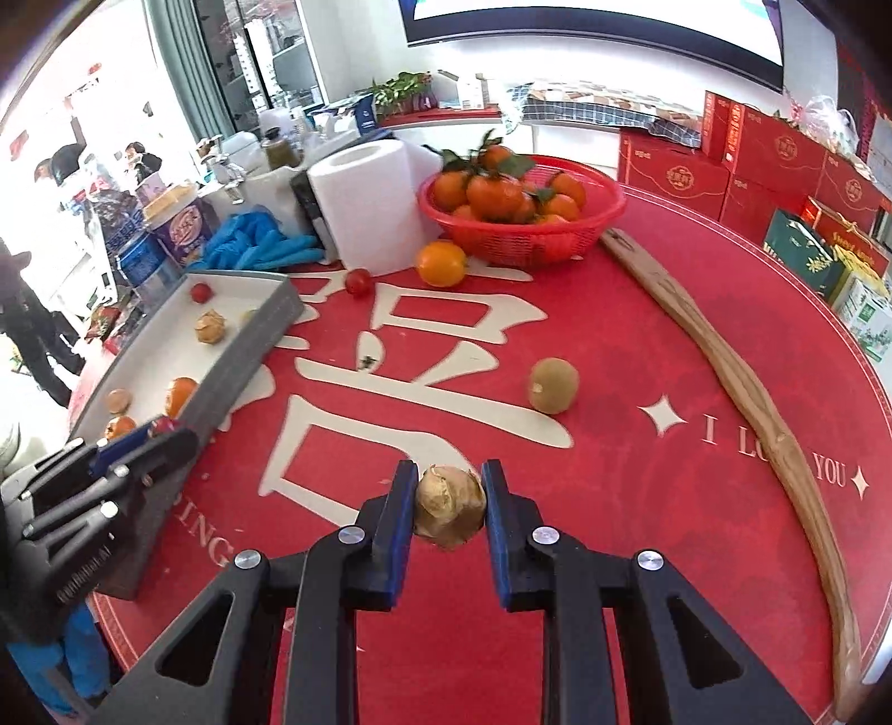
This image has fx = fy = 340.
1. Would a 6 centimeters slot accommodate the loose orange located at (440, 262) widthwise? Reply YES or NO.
YES
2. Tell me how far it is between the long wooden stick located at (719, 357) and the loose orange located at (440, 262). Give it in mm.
~200 millimeters
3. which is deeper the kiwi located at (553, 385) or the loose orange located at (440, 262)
the loose orange
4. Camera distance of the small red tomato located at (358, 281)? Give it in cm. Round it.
~25 centimeters
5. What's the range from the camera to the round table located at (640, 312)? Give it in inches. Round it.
~8 inches
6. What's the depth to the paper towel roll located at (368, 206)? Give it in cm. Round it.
~23 centimeters
